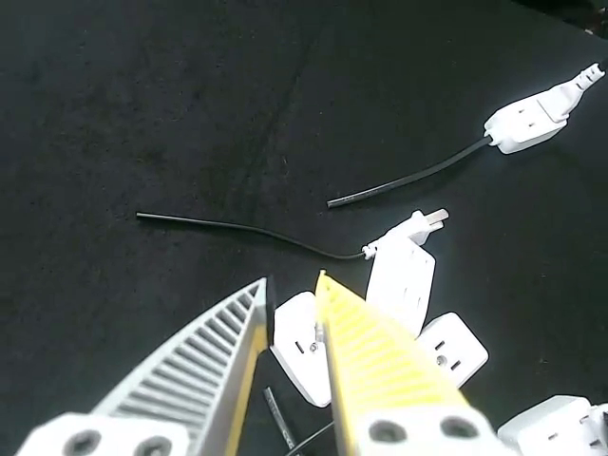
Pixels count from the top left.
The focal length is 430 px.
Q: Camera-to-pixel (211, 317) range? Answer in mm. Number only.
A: 108
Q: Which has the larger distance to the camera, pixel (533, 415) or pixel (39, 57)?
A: pixel (39, 57)
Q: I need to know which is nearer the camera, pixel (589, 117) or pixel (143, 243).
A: pixel (143, 243)
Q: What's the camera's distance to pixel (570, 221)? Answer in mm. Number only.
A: 285
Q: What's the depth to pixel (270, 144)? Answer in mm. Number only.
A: 266
